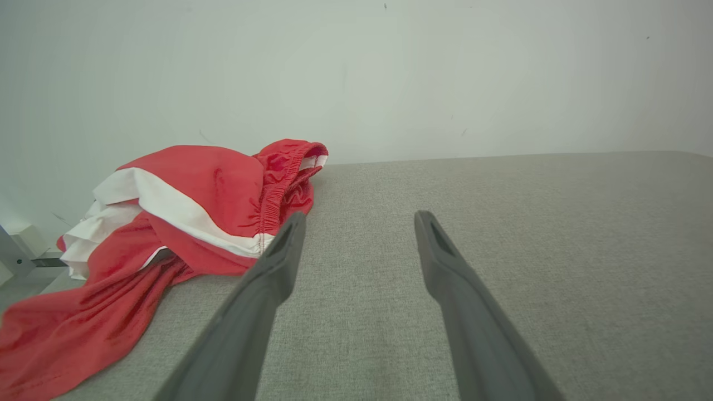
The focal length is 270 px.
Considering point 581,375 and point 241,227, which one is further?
point 241,227

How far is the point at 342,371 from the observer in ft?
0.60

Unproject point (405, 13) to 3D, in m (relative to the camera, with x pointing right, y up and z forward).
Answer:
(0.090, 0.389, 0.511)

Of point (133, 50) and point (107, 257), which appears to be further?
point (133, 50)

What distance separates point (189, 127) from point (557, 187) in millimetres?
715

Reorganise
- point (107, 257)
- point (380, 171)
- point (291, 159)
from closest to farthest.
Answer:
point (107, 257)
point (291, 159)
point (380, 171)

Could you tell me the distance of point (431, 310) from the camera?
8.32 inches

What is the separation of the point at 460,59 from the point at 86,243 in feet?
2.17

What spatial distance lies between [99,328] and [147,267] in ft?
0.18

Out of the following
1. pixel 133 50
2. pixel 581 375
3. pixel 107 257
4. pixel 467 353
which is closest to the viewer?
pixel 467 353

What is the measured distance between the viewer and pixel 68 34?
496 millimetres

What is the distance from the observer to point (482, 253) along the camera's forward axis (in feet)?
0.84

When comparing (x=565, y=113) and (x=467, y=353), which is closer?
(x=467, y=353)

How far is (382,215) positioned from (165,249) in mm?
217

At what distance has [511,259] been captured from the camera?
24.9 cm

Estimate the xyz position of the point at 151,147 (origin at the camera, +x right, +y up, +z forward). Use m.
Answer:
(-0.487, 0.157, 0.619)

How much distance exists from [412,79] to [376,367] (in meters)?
0.56

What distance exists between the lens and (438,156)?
65.7 cm

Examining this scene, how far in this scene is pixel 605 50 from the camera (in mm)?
551

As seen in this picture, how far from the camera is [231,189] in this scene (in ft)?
0.86

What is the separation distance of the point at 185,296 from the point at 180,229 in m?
0.06

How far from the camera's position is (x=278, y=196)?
0.28 m

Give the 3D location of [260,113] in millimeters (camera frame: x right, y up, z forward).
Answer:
(-218, 223, 594)
